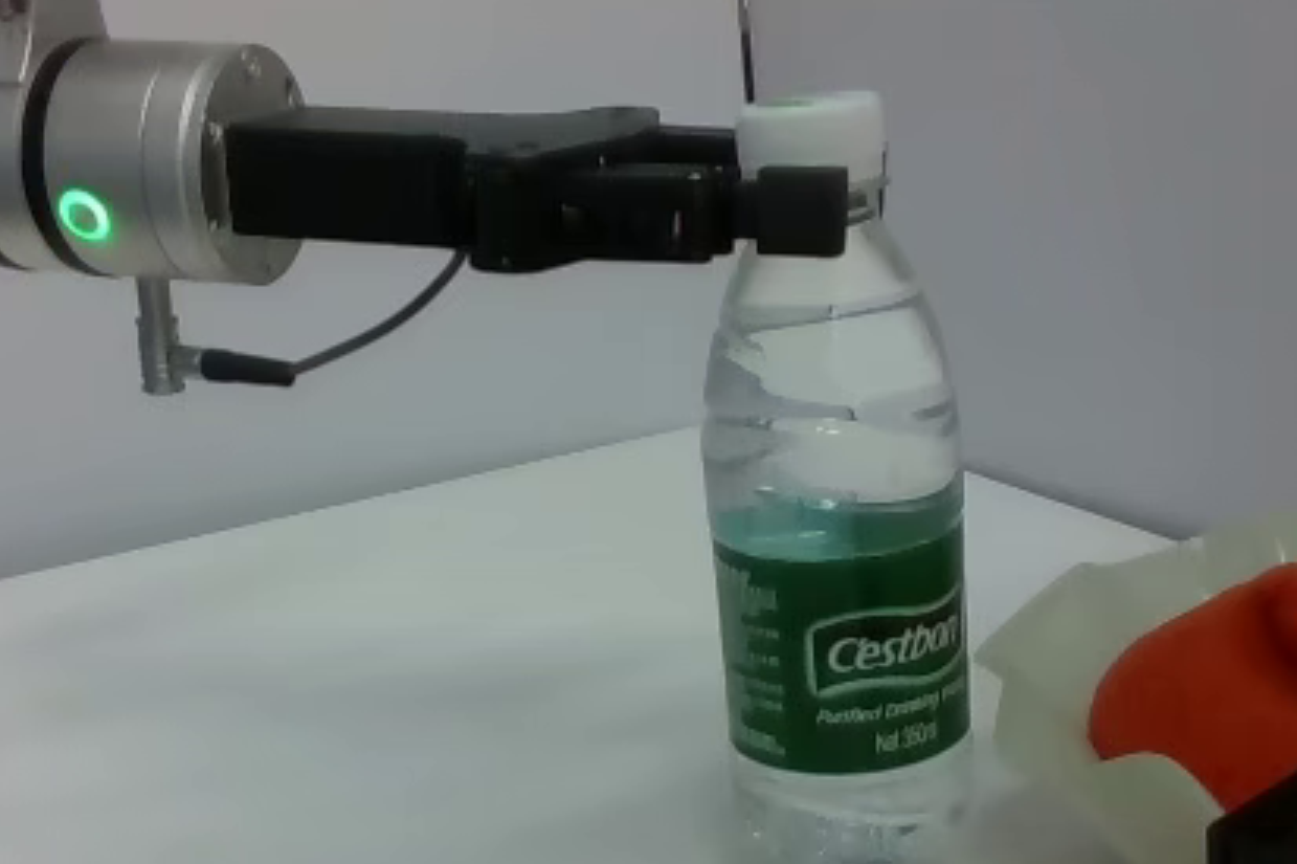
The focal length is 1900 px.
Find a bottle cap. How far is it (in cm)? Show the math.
Position in the image: (836, 127)
Edges: (739, 139), (884, 139)
Size in pixels = 884 - 739 = 145 px
Actual size ≈ 3.2 cm
Distance from the camera = focal length × actual size / size in pixels = 1900 × 3.2 / 145 = 41.9 cm
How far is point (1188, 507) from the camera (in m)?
0.715
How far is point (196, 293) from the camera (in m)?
0.861
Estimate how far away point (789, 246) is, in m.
0.420
